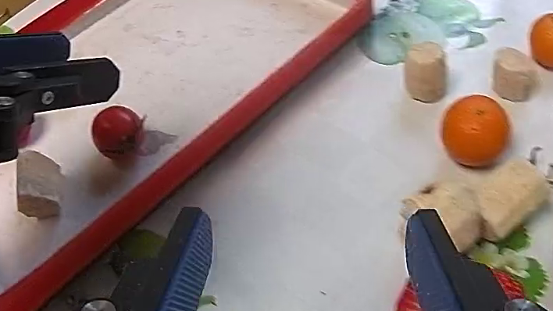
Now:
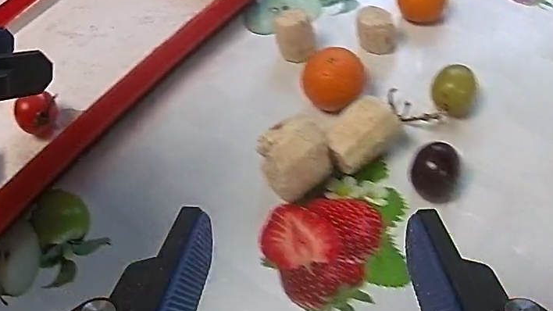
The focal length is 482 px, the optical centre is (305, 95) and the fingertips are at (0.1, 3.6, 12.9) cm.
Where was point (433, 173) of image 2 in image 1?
out of view
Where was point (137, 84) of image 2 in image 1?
[244, 113]
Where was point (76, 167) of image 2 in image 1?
[168, 205]
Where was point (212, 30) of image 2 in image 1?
[327, 54]
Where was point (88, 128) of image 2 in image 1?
[188, 161]
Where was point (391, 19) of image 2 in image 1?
[530, 65]
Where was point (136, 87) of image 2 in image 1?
[243, 116]
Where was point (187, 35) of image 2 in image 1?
[302, 60]
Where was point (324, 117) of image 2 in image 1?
[466, 175]
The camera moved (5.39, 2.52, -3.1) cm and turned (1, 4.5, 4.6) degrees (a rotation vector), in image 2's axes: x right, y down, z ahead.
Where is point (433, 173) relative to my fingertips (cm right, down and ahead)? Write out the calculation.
Same point in image 1: out of view, so can't triangulate
Depth ≈ 21.7 cm
Right of the camera ≈ 6.0 cm
Down from the camera ≈ 3.6 cm
Offset = (right, down, depth) - fingertips = (6.0, 3.6, 21.7) - (0.1, 3.6, 12.9) = (5.9, 0.0, 8.8) cm
Would closing now pinch that exact spot? no
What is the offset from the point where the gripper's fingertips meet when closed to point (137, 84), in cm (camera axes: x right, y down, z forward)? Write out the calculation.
Same point in image 1: (244, 113)
Lens distortion: too large to triangulate
Depth ≈ 28.9 cm
Right of the camera ≈ -10.5 cm
Down from the camera ≈ -0.7 cm
Offset = (right, down, depth) - fingertips = (-10.5, -0.7, 28.9) - (0.1, 3.6, 12.9) = (-10.6, -4.3, 16.0) cm
Would closing now pinch that exact spot? no
